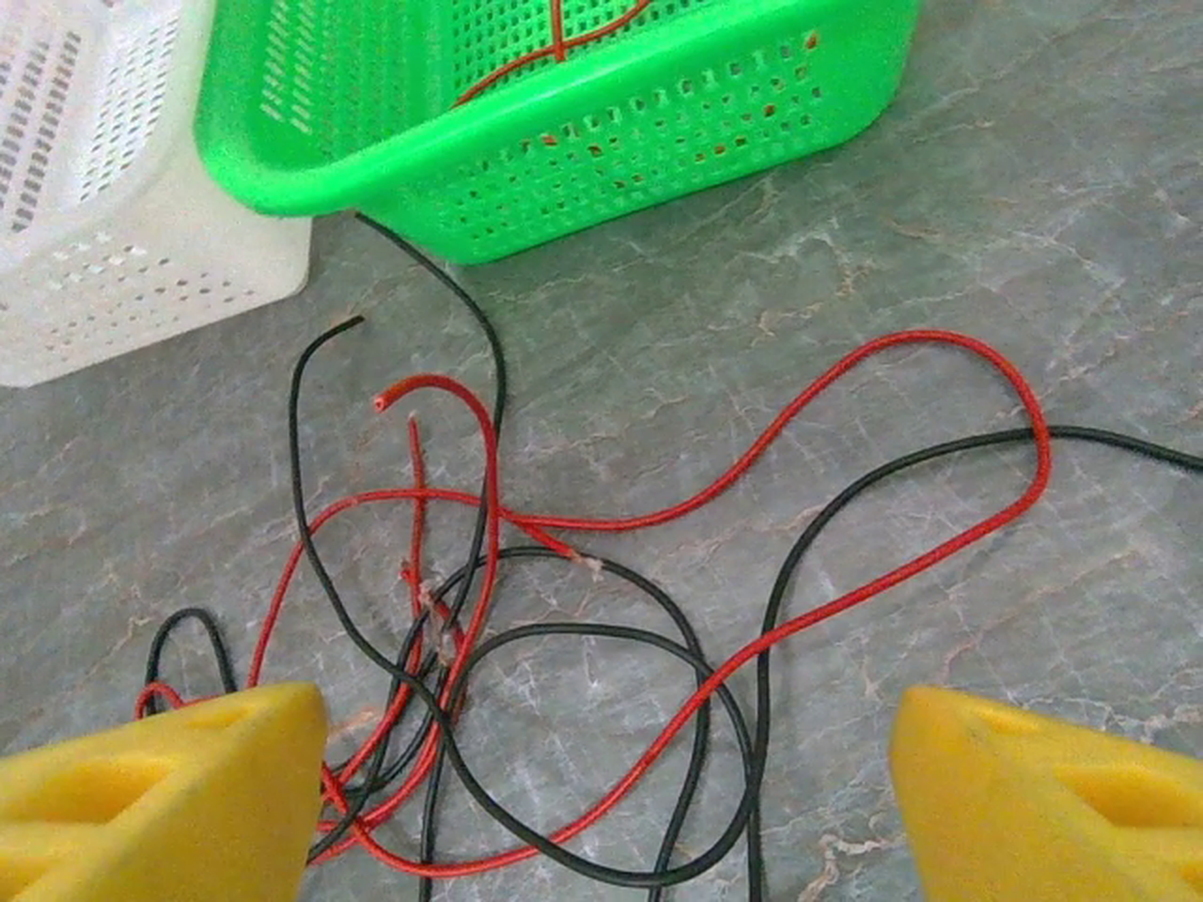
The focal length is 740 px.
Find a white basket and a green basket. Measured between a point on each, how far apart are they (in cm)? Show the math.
White basket: at (126, 252), depth ≈ 26.5 cm
Green basket: at (328, 113), depth ≈ 28.7 cm
Offset across the image ≈ 8.9 cm
Depth offset = 28.7 - 26.5 = 2.2 cm
Straight-line distance = √(offset across the image² + depth offset²) = √(8.9² + 2.2²) = 9.2 cm
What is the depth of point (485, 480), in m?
0.260
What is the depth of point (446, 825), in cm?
23.4
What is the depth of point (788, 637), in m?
0.216
